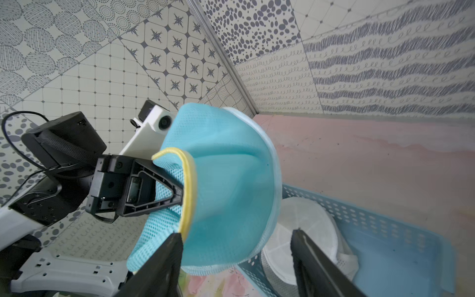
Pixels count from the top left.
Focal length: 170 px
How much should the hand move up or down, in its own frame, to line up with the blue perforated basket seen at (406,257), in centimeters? Down 20.6 cm
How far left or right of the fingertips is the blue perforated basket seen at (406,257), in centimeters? Right 29.9 cm
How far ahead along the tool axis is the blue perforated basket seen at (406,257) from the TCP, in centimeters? 11.8 cm
